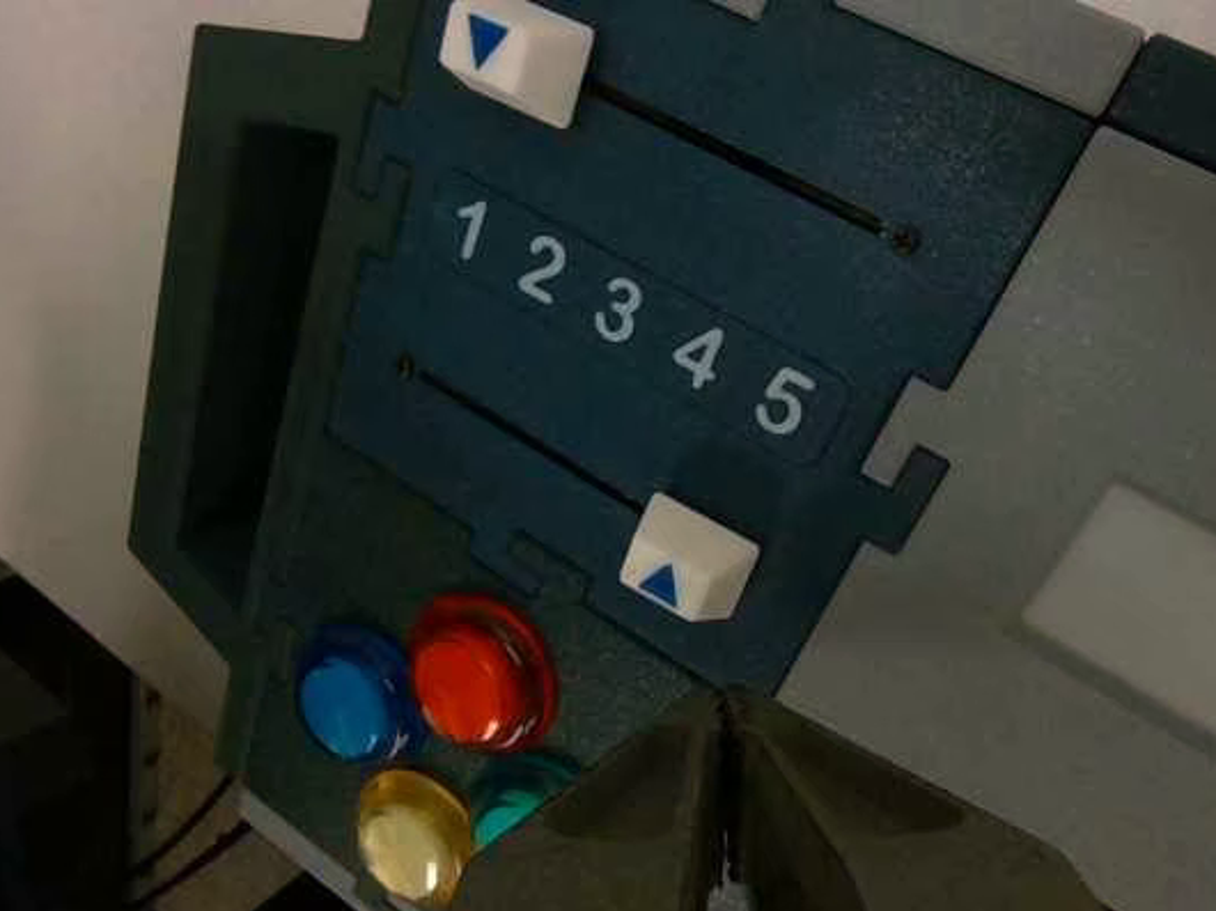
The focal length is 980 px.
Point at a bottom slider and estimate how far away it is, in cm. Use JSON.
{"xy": [687, 558], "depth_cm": 14.6}
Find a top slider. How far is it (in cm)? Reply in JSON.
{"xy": [515, 58], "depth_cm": 13.3}
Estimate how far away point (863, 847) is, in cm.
8.6
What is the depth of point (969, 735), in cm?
15.0
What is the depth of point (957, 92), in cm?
12.4
